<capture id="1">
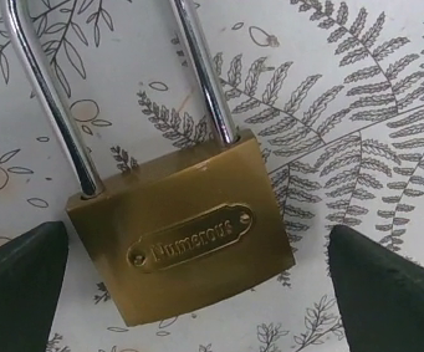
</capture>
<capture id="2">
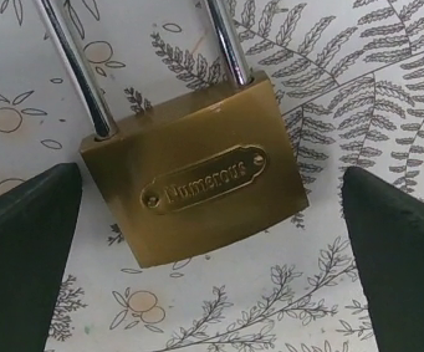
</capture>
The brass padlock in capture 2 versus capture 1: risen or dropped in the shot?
risen

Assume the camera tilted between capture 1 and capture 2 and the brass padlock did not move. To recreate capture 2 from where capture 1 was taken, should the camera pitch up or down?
down

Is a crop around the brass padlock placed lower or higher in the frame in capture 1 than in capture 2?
lower

